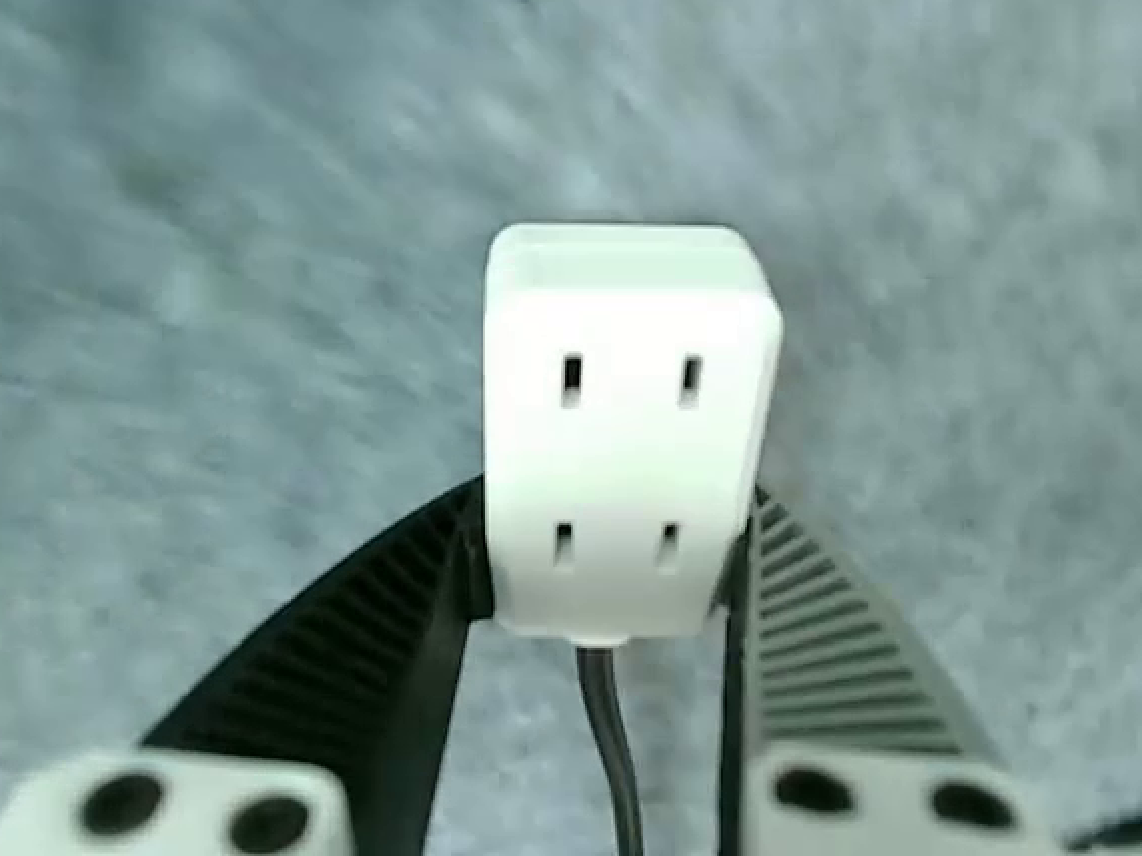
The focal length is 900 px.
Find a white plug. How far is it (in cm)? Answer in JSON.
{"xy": [634, 335], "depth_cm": 9.2}
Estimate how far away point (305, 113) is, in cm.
9.0
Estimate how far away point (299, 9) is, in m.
0.085
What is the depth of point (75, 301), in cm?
9.9
